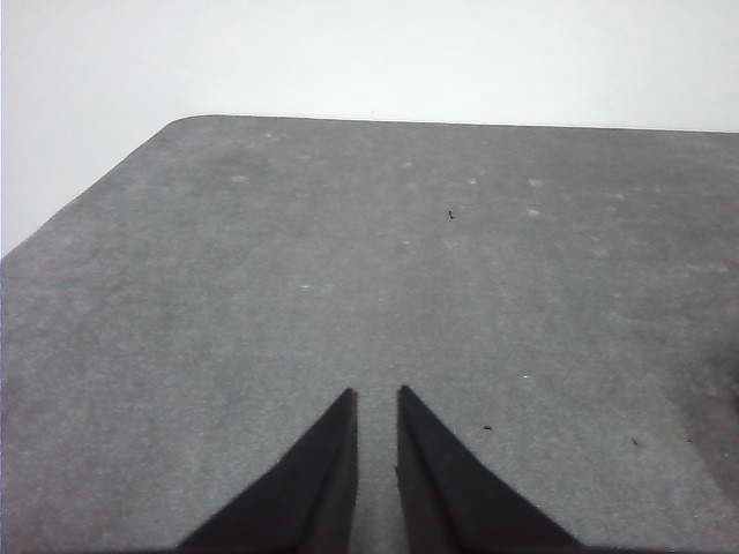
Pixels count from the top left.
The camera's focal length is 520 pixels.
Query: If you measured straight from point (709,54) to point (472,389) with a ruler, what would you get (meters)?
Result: 0.617 meters
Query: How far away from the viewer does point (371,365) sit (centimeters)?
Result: 30.4 centimeters
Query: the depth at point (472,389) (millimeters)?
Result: 290 millimeters
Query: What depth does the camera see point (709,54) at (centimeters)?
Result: 65.6 centimeters
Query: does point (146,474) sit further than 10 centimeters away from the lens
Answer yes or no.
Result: yes
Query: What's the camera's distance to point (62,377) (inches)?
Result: 11.4 inches
